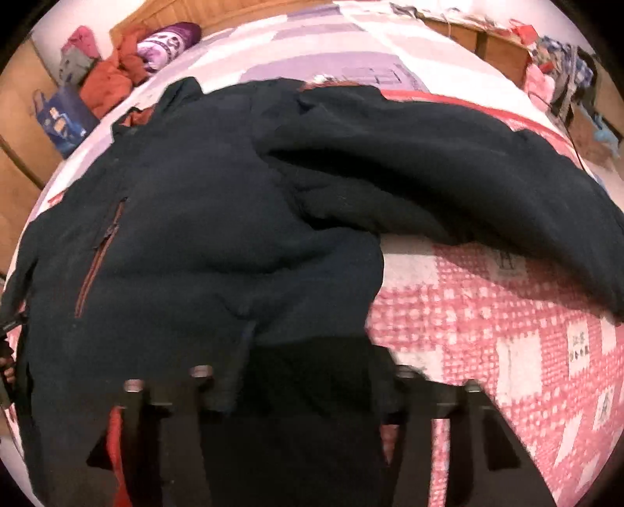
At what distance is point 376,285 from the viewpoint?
0.123 m

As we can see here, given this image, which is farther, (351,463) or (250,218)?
(250,218)

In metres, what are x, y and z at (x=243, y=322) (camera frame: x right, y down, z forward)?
(-0.032, 0.029, 0.113)

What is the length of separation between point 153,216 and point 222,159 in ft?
0.220

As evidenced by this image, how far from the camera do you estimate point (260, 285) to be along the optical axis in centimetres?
12.7

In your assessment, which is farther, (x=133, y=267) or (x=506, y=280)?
(x=133, y=267)

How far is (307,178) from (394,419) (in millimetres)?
126

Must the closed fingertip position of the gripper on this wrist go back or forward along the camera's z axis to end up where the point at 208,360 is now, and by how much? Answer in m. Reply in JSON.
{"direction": "back", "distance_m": 0.025}

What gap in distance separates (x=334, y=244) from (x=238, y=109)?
183 millimetres

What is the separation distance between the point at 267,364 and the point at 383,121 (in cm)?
16.1

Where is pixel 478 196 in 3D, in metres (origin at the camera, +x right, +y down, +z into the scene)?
(0.086, -0.033, 0.093)

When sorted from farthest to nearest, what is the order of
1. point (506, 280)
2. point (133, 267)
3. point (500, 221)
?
1. point (133, 267)
2. point (506, 280)
3. point (500, 221)

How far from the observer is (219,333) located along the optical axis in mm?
111

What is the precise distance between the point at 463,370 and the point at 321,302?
0.284 ft

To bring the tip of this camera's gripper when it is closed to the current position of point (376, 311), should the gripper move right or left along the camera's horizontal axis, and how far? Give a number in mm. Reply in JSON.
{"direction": "right", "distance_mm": 36}

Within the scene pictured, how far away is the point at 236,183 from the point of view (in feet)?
0.472

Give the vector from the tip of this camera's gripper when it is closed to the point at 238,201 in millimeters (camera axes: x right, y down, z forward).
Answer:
(-43, -74, 8)

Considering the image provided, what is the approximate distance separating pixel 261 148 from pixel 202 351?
0.450 feet

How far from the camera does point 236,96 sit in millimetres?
212

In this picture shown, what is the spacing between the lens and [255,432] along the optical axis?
86 millimetres

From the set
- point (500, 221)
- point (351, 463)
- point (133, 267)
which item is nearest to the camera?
point (351, 463)

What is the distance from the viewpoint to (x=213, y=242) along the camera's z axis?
12.9 centimetres

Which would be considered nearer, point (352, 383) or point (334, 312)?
point (352, 383)

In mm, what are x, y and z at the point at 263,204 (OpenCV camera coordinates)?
(-26, -35, 135)

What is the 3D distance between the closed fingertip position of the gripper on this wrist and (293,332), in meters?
0.021

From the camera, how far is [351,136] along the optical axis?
12.0 cm

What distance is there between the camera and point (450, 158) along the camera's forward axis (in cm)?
9.8
